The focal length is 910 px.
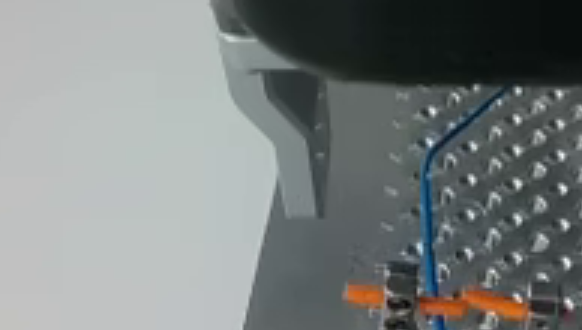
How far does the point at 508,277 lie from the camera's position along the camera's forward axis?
1.174 ft

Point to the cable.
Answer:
(430, 214)

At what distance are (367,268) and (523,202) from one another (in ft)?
0.247

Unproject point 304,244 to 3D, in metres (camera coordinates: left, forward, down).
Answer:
(-0.006, 0.374, 0.032)

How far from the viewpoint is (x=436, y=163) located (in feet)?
1.311

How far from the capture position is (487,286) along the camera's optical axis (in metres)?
0.360

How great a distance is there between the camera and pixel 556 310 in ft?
0.510

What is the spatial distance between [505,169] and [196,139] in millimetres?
152

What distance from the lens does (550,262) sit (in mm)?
361

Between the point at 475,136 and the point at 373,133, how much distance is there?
0.047m

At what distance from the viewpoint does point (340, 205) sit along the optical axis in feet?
1.269

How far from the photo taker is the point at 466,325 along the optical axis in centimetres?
34.4

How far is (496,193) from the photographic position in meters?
0.386

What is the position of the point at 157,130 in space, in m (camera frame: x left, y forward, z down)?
(0.064, 0.457, -0.017)
